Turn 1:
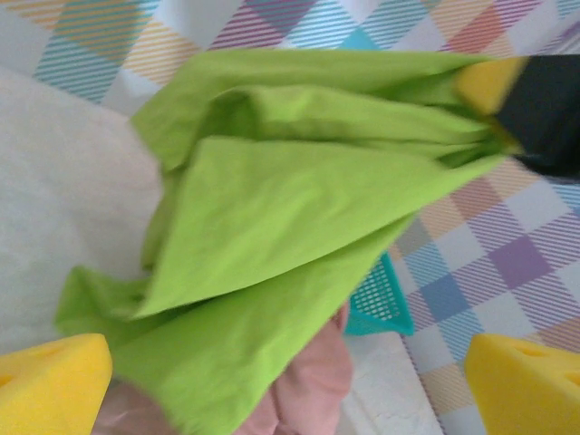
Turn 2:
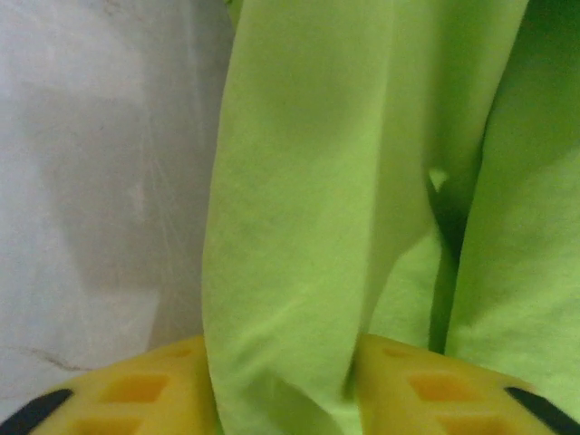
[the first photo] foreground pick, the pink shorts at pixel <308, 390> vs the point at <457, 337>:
the pink shorts at pixel <308, 390>
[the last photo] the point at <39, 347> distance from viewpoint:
7.9 centimetres
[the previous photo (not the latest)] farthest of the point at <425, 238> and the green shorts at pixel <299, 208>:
the point at <425, 238>
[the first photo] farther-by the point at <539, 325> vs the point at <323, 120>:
50.2 centimetres
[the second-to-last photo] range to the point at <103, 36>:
46.9 centimetres
